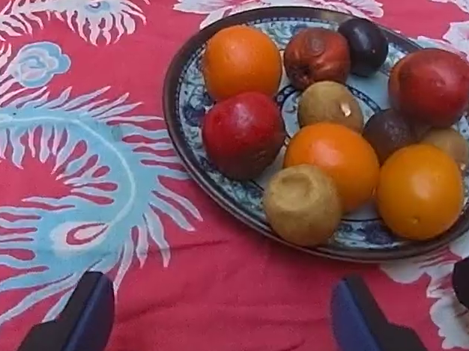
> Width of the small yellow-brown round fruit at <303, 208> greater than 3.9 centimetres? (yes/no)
no
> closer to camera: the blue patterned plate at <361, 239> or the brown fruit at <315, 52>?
the blue patterned plate
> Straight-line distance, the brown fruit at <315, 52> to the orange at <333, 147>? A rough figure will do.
6 centimetres
